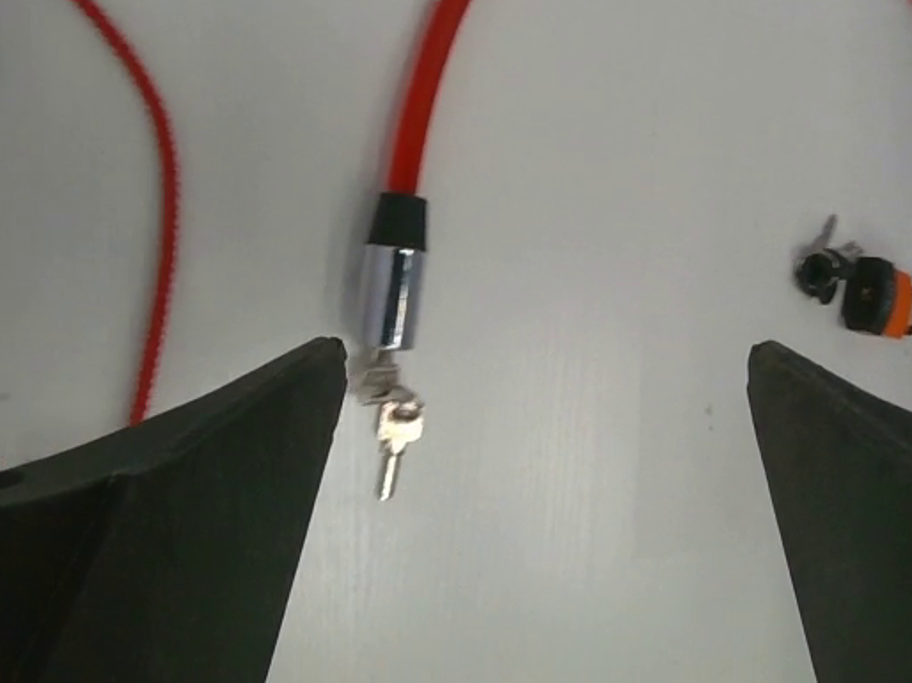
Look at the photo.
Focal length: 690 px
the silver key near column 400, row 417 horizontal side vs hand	left
